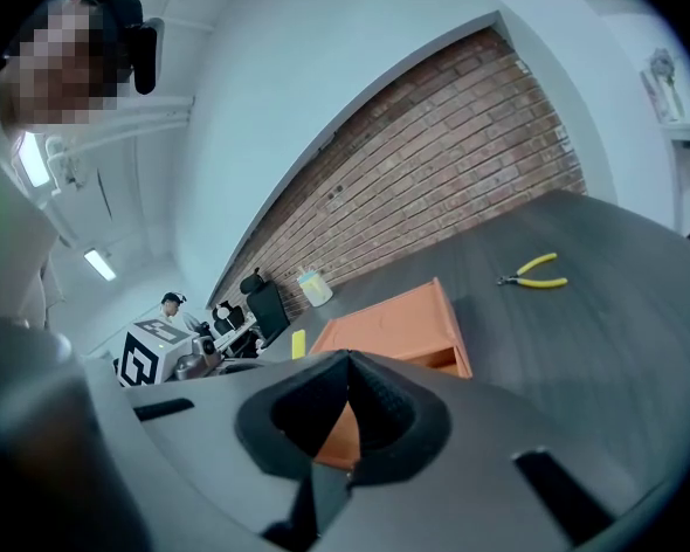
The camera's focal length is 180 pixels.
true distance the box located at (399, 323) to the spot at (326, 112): 85.3cm
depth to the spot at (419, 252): 66.9cm
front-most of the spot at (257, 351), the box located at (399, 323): The box located at (399, 323)
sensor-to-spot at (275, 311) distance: 145.6cm
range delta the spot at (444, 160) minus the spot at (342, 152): -18.0cm
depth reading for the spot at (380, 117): 60.3cm
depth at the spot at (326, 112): 58.4cm
